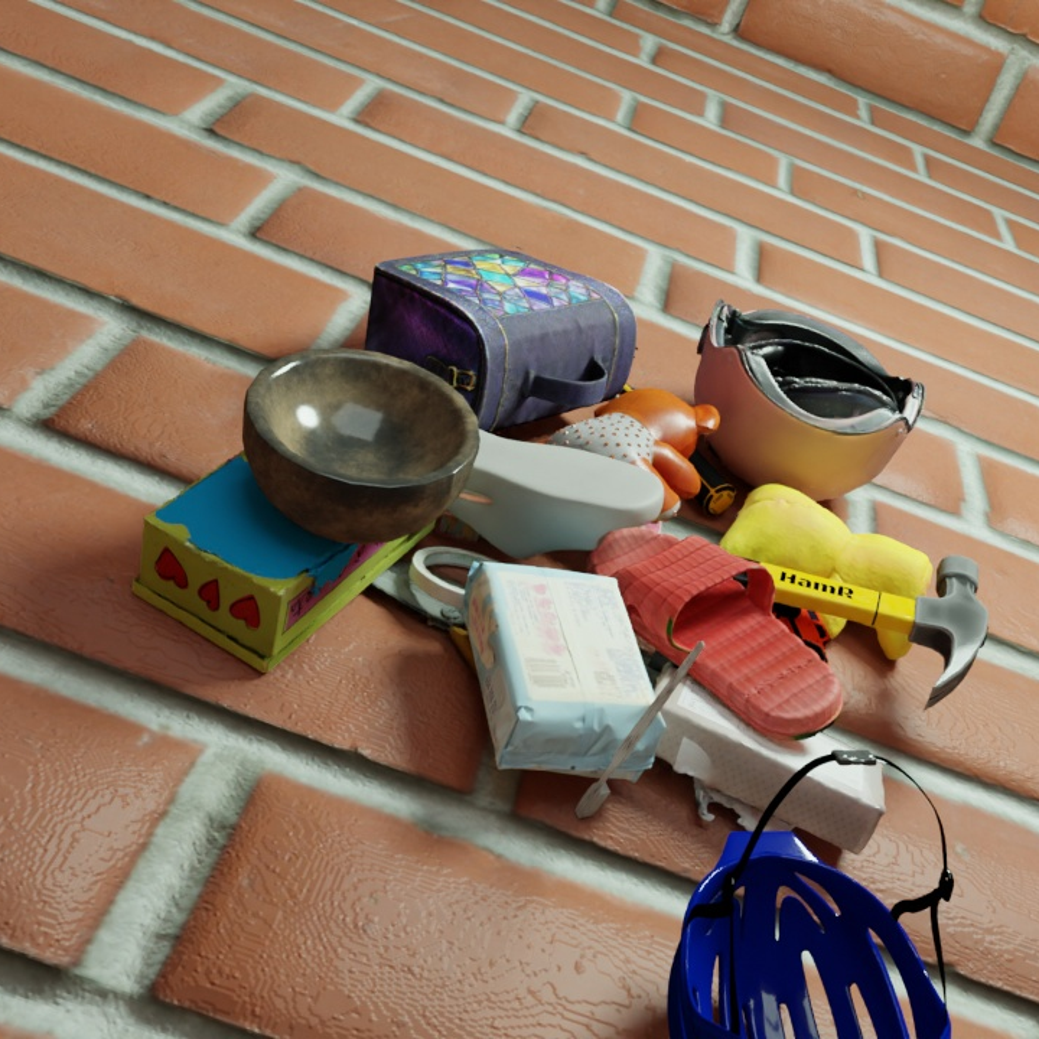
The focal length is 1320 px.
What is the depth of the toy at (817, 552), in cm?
119.0
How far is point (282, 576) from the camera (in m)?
0.929
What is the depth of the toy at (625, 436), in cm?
119.2
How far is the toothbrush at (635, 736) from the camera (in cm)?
84.9
